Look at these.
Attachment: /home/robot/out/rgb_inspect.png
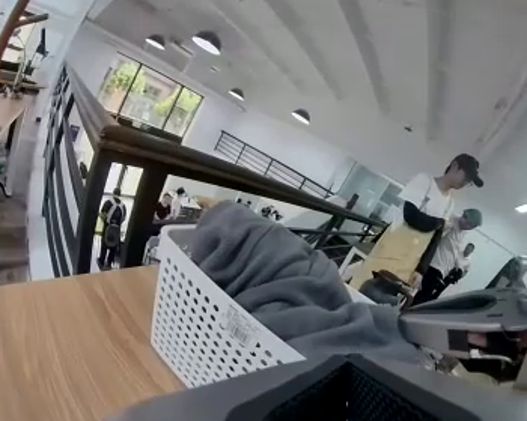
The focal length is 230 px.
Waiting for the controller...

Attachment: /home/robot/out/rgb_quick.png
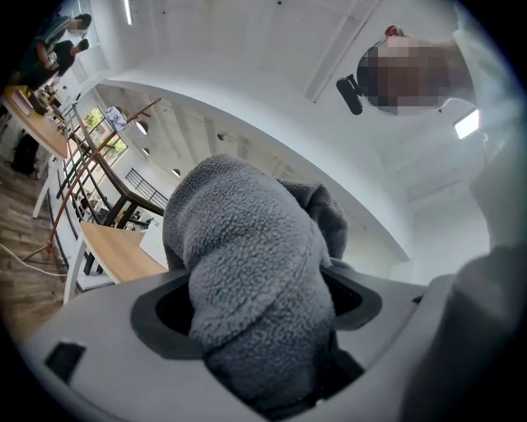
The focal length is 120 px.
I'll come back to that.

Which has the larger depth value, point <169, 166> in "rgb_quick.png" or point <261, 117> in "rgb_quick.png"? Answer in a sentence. I'd go with point <169, 166> in "rgb_quick.png".
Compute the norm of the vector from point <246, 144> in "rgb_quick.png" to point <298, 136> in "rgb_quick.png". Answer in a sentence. My estimate is 2.47 metres.
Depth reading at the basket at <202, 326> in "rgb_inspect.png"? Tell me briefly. Roughly 0.27 metres from the viewpoint.
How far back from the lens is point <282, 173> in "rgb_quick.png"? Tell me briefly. About 3.52 metres from the camera.
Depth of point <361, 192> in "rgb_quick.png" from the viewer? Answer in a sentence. Point <361, 192> in "rgb_quick.png" sits about 1.17 metres away.
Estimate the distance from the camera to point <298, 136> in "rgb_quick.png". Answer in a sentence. The depth is 1.17 metres.
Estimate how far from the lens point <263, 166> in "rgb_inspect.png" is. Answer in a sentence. It's roughly 6.89 metres from the lens.
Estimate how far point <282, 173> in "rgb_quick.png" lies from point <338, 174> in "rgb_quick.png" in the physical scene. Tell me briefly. 2.47 metres
